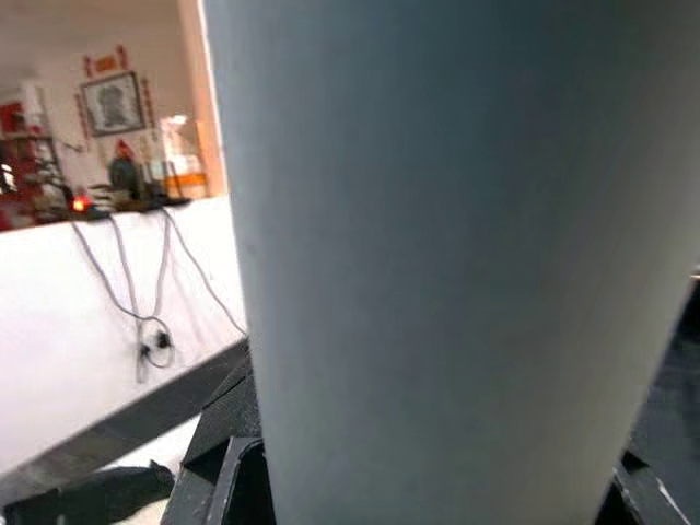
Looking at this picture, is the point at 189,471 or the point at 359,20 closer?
the point at 359,20

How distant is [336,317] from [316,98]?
0.023 meters

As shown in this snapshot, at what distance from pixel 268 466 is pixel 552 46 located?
0.063m

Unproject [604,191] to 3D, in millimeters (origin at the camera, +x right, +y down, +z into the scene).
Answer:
(25, -7, 43)

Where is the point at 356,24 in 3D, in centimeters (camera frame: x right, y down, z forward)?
(0.1, -2.2, 4.2)

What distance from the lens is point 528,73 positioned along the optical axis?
0.131 ft

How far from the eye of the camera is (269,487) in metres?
0.066

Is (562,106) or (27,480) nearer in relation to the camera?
(562,106)

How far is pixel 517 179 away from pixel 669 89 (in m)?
0.017

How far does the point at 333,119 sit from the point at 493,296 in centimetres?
2.4

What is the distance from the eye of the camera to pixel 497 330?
4.7 centimetres

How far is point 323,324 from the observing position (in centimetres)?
5.0

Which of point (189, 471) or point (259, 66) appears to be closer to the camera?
point (259, 66)

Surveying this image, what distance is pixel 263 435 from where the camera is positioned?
0.065 metres

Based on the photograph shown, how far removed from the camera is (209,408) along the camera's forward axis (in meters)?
0.081

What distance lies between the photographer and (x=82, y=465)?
0.468 m

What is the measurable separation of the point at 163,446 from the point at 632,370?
42.6 cm

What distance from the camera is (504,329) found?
47 mm

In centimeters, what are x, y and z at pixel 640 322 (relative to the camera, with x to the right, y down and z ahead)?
(3.2, 0.7, 4.9)

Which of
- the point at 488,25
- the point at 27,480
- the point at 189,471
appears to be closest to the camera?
the point at 488,25

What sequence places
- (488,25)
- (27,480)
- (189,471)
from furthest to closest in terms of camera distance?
(27,480), (189,471), (488,25)

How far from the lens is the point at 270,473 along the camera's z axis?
0.212 ft
